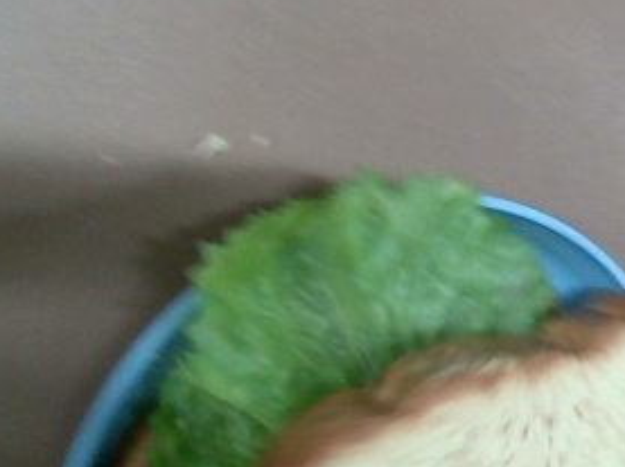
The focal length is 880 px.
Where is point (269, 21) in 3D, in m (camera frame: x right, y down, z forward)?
(-0.011, -0.055, 0.233)

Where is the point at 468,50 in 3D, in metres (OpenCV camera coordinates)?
(0.046, -0.053, 0.255)

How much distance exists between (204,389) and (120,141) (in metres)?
0.067

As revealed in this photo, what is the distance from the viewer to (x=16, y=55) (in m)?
0.214

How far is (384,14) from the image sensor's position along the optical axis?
0.800 ft

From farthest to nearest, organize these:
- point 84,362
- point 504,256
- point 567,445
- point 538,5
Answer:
1. point 538,5
2. point 84,362
3. point 504,256
4. point 567,445

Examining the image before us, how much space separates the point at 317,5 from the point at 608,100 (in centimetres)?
10.2

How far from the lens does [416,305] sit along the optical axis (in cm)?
19.6

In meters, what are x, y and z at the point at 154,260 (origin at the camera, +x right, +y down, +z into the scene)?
(-0.040, 0.007, 0.233)

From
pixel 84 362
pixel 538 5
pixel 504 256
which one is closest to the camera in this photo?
pixel 504 256

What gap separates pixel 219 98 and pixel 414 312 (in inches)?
3.12

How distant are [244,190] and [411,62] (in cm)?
6.0

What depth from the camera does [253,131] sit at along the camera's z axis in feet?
0.777

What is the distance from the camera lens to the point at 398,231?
20.2 cm

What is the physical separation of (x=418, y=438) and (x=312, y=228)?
5.7 centimetres

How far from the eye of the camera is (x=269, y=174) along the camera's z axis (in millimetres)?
240

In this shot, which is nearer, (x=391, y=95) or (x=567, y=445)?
(x=567, y=445)

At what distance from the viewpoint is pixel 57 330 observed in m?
0.228

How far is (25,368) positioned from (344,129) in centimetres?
10.4

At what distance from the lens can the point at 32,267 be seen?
0.223 m

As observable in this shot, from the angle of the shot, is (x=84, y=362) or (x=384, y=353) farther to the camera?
(x=84, y=362)

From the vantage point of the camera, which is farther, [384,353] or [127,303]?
[127,303]

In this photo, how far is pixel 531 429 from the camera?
180mm
